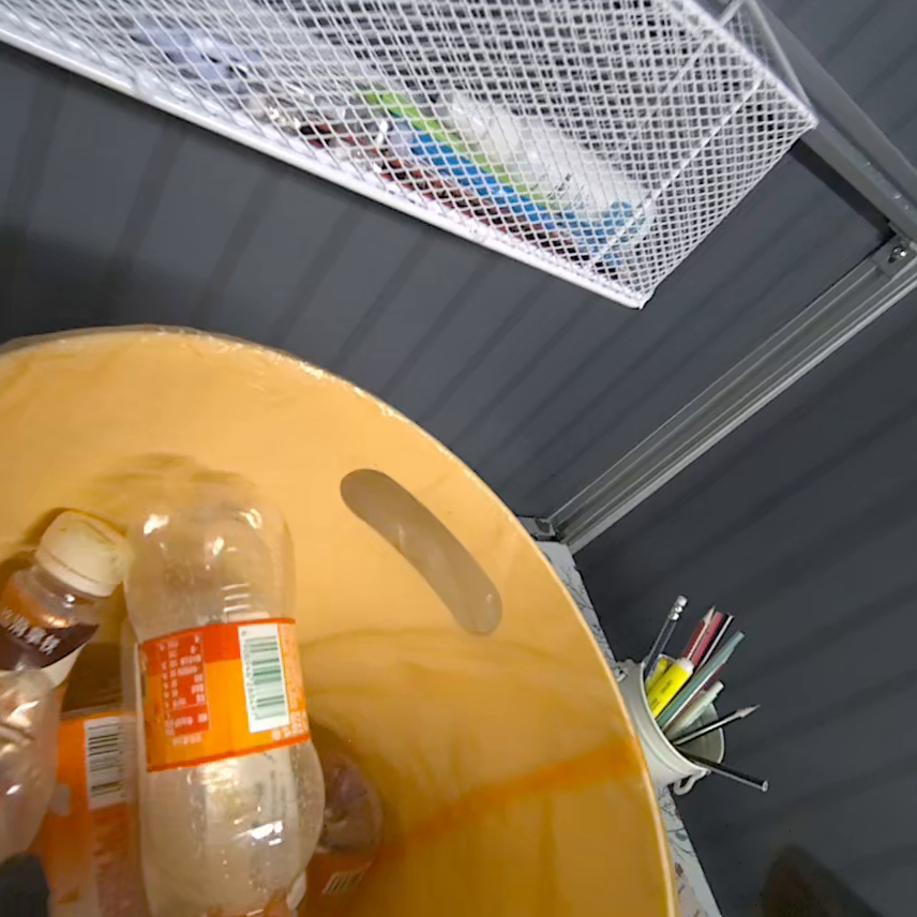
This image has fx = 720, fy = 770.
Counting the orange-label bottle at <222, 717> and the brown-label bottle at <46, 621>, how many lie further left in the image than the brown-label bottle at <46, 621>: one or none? none
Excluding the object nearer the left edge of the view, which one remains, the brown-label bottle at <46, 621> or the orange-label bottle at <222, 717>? the orange-label bottle
